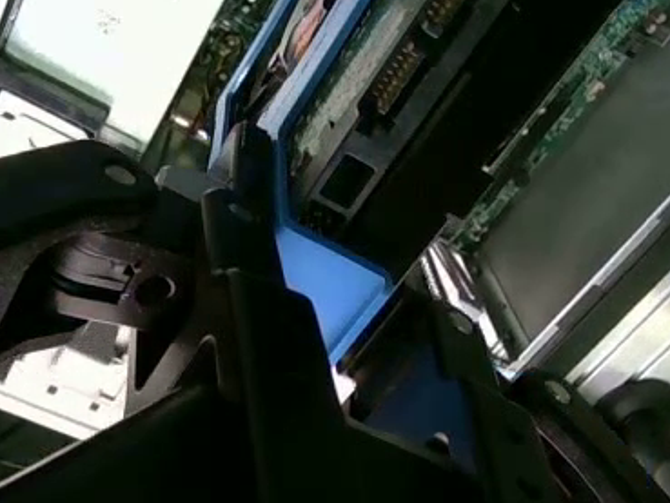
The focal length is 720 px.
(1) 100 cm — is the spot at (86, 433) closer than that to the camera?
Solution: Yep
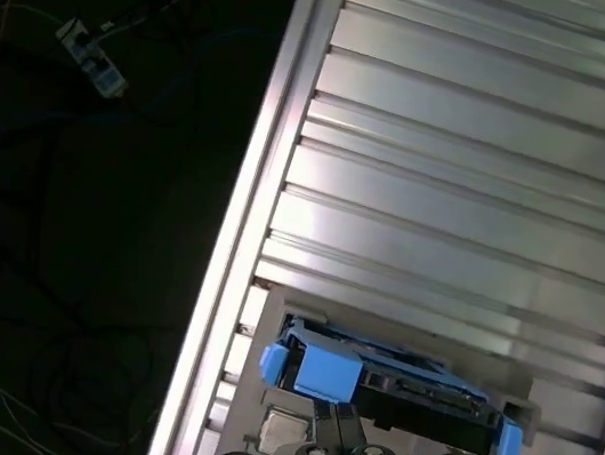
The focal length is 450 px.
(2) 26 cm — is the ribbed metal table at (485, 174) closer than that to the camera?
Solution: Nope
